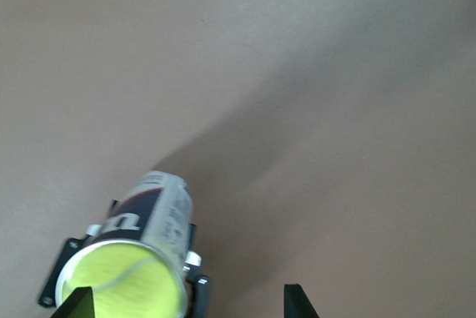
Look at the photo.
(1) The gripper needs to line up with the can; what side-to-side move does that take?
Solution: left 3.6 cm
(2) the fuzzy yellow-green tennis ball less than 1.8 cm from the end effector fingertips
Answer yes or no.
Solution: no
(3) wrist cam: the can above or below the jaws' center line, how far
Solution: up 0.5 cm
